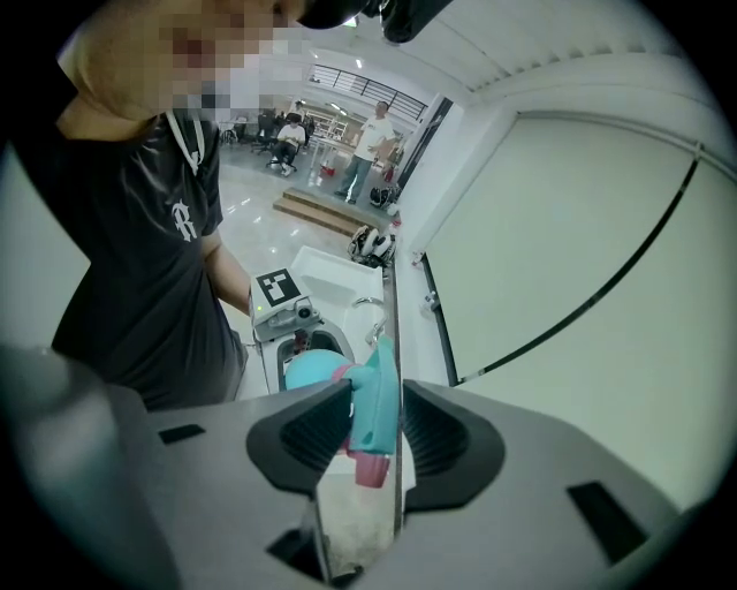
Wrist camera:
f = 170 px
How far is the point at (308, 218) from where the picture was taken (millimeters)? 2627 mm
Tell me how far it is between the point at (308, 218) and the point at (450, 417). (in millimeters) 3092 mm
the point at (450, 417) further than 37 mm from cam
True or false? true
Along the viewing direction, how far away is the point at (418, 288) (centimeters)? 195.7 cm
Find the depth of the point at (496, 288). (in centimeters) 108.8 cm
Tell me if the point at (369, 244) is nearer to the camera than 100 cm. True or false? false
